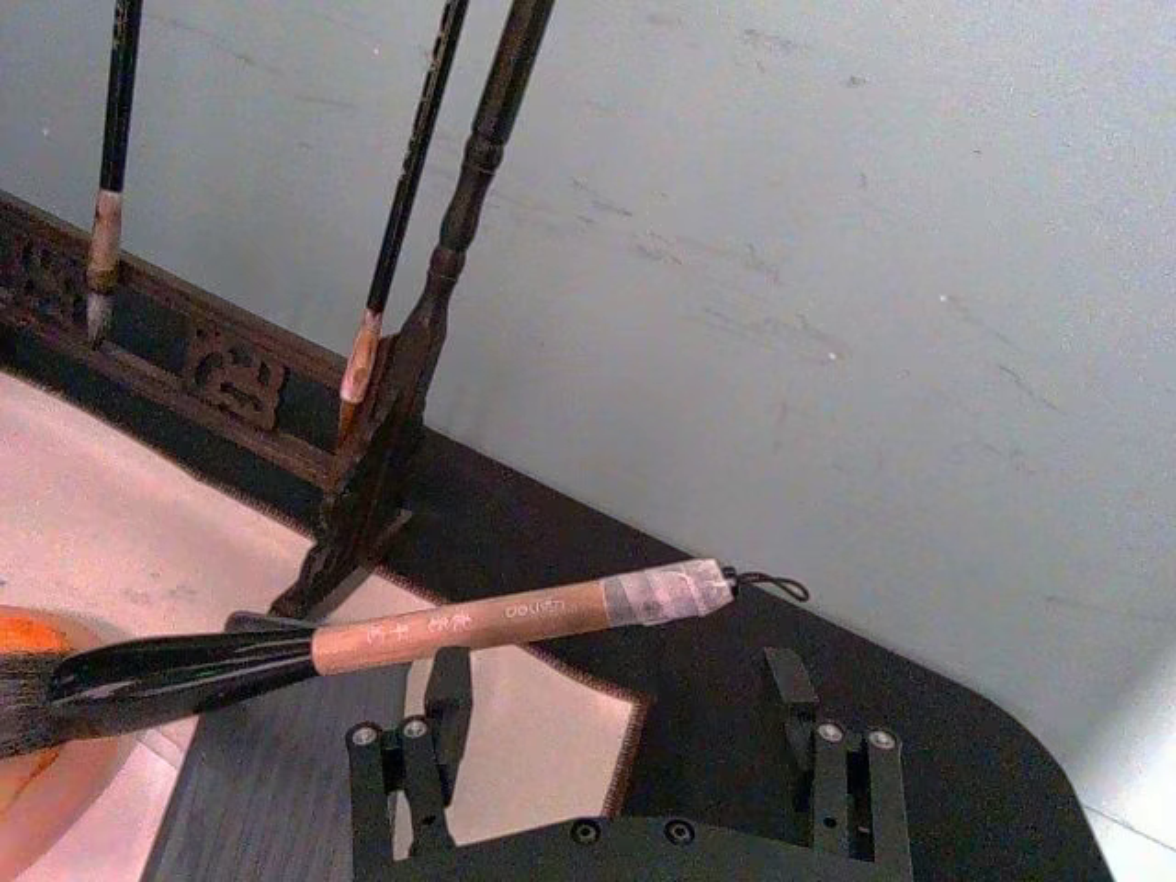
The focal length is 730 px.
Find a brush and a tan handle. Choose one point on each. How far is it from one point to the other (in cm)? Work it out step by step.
Brush: pixel (140, 684), depth ≈ 19.5 cm
Tan handle: pixel (684, 588), depth ≈ 18.9 cm
Gap across the image ≈ 14.9 cm
Depth gap = 19.5 − 18.9 = 0.6 cm
Distance = √(gap across the image² + depth gap²) = √(14.9² + 0.6²) = 14.9 cm
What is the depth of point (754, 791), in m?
0.32
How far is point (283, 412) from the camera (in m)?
0.32
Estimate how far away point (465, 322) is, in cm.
46.4
